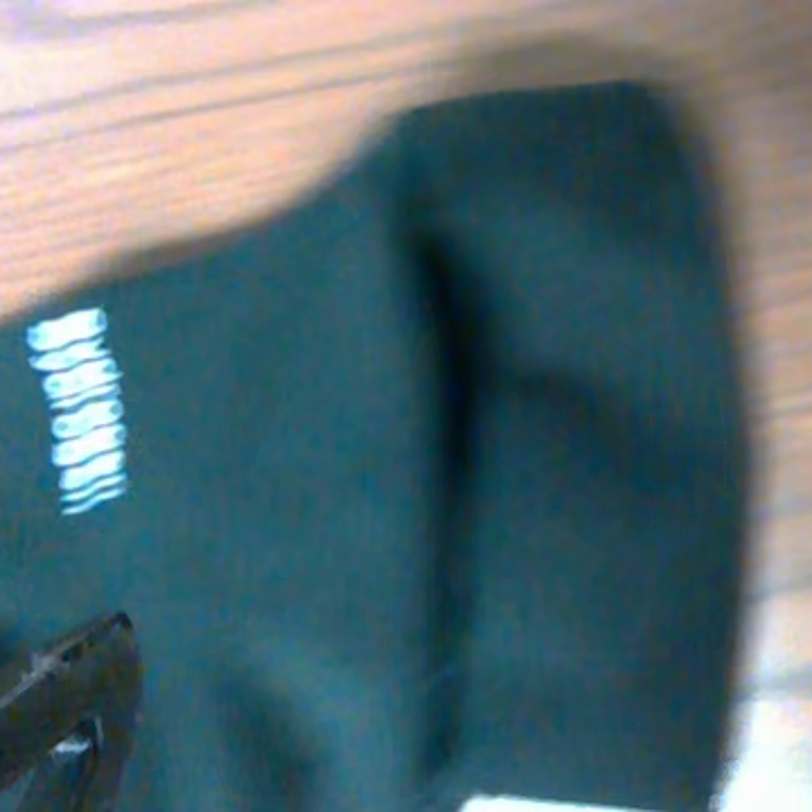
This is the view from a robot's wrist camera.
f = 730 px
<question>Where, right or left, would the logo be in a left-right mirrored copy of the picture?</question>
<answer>right</answer>
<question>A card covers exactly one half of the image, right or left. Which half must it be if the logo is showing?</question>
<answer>right</answer>
